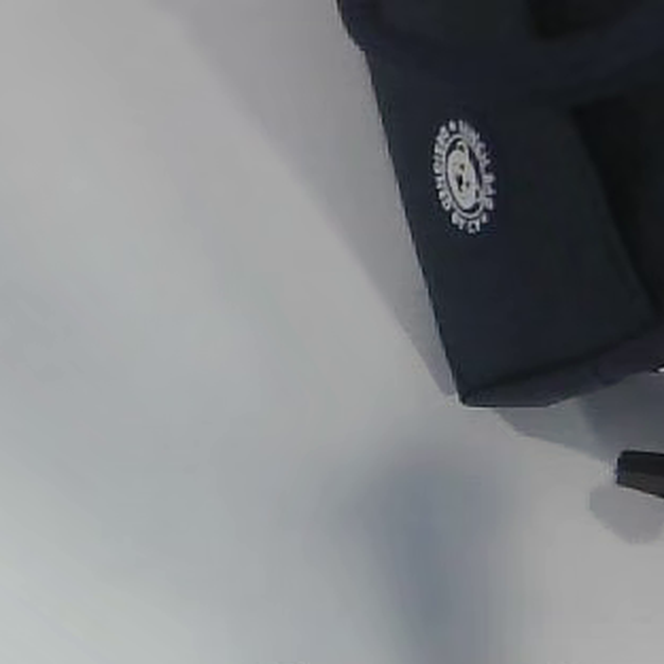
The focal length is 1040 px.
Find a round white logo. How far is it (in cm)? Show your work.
Position in the image: (463, 175)
Opposite edges: (452, 121), (475, 233)
Apparent size = sqrt((475 - 452)^2 + (233 - 121)^2) = 114 px
Actual size ≈ 3.4 cm
Depth = focal length * actual size / apparent size = 1040 * 3.4 / 114 = 31.0 cm
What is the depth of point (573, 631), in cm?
38.7
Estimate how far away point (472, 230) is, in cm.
33.1
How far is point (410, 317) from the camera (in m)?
0.38
